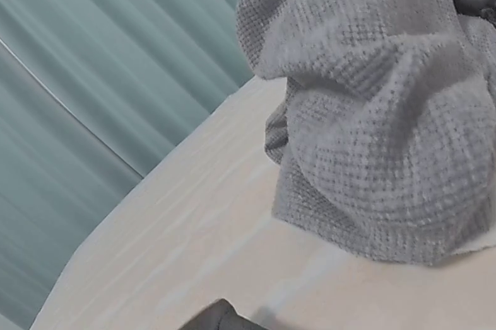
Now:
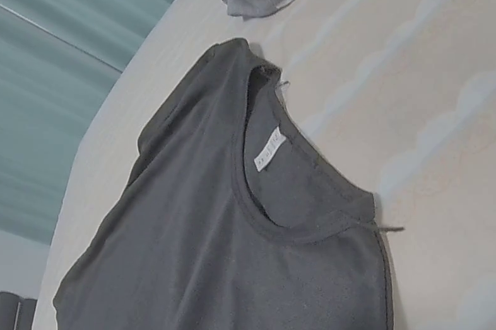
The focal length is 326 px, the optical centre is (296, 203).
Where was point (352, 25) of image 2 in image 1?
out of view
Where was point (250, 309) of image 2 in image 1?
out of view
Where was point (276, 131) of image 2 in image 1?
out of view
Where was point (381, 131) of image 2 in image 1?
out of view
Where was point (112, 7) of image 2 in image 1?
[145, 105]
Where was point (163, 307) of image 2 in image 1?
out of view
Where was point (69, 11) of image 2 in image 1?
[98, 98]
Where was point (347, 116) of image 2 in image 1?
out of view
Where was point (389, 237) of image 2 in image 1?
out of view
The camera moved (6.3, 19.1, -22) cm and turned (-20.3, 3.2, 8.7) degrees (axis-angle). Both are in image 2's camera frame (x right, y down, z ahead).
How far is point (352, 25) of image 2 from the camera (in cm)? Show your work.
In image 1: out of view, so can't triangulate
Estimated depth ≈ 23.2 cm
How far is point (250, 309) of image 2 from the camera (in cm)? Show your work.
In image 1: out of view, so can't triangulate
Estimated depth ≈ 19.5 cm
